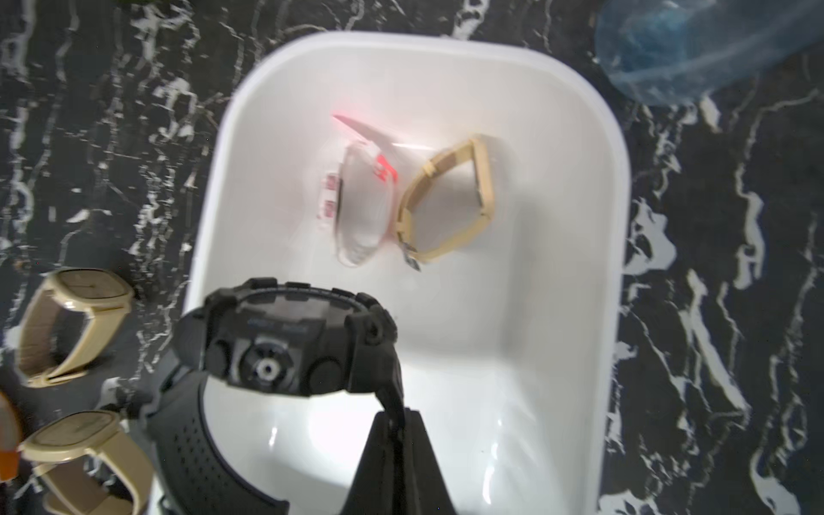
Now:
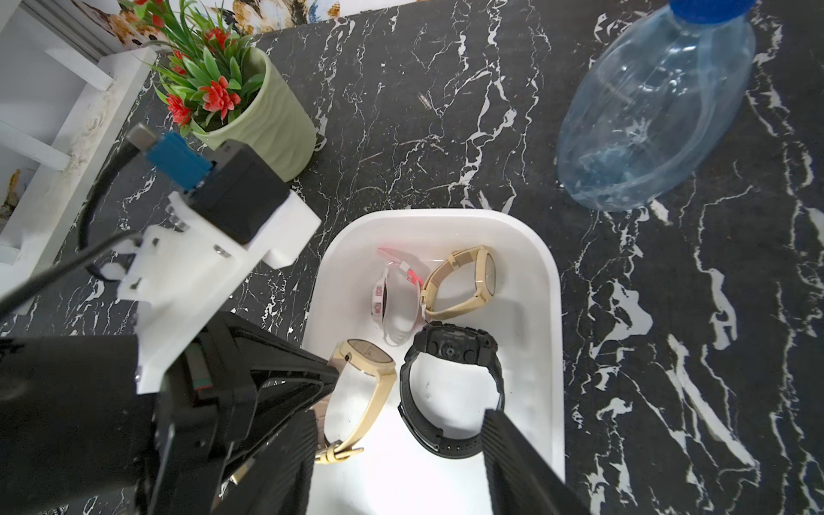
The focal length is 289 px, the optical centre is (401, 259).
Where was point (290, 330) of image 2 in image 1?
[186, 247]
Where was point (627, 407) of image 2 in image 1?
[631, 352]
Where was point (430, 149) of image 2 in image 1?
out of view
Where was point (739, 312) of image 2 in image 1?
[768, 247]
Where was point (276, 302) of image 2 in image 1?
[158, 203]
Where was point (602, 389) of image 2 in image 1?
hidden
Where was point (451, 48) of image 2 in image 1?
out of view
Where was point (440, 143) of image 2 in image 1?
out of view
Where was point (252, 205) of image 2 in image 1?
moved
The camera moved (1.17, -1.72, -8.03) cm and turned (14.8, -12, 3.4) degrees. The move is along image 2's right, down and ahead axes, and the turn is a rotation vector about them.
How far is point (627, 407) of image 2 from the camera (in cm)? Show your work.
Match in image 1: (631, 352)
Lens distortion: small, but non-square pixels can throw off triangulation
Estimated depth ≈ 19.9 cm
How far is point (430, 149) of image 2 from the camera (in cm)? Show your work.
Match in image 1: out of view, so can't triangulate
Estimated depth ≈ 31.4 cm
